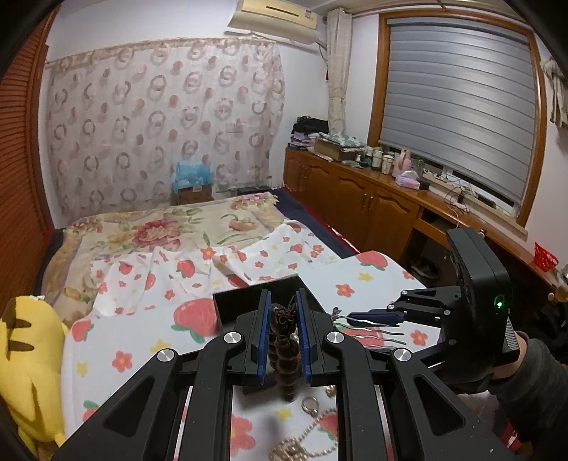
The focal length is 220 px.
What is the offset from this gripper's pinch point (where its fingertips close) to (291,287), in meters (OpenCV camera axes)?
(0.012, 0.033, 0.188)

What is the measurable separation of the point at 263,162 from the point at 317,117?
0.818 metres

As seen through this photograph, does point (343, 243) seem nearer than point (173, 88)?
Yes

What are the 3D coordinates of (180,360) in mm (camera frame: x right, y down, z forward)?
(-40, 46, 68)

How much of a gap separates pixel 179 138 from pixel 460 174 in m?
2.313

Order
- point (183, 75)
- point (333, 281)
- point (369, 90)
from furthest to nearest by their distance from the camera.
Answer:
point (369, 90) > point (183, 75) > point (333, 281)

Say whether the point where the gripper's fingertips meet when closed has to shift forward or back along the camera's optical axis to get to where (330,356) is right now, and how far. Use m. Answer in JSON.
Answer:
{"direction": "back", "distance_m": 0.058}

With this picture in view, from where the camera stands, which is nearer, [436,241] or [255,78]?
[436,241]

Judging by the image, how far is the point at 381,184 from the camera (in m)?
1.331

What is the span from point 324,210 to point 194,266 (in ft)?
4.526

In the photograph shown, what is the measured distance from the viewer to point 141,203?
167.7 cm

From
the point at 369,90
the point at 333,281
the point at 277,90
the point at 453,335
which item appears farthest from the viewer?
the point at 277,90

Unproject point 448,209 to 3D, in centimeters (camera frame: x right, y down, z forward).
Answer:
(100.8, -19.6, 105.0)

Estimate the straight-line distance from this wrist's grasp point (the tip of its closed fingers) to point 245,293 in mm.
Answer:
173

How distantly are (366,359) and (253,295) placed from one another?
24.7cm

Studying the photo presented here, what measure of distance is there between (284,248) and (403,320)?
74.8cm

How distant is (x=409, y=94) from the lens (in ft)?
4.236

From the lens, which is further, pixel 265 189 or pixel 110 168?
pixel 265 189

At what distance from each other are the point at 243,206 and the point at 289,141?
124.6 cm

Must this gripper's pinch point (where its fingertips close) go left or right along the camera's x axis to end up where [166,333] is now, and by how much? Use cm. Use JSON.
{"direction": "left", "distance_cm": 16.9}

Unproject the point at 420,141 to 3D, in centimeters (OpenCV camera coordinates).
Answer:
(110.6, -80.7, 137.6)

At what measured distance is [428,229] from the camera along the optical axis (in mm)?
1096

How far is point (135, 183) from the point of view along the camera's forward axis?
156.4 centimetres

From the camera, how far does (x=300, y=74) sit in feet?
5.791

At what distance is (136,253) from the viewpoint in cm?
79.6

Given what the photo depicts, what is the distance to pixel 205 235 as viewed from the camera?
1.019m

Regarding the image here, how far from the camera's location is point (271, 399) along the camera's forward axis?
0.207 meters
